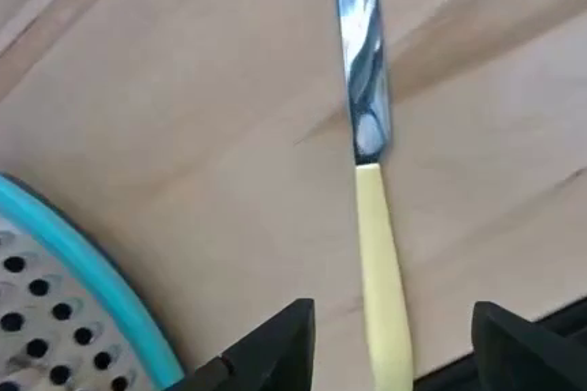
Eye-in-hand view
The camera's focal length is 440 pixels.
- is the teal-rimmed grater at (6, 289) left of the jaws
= yes
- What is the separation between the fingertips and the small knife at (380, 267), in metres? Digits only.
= 0.079
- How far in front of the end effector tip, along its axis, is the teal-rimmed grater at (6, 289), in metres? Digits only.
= 0.050
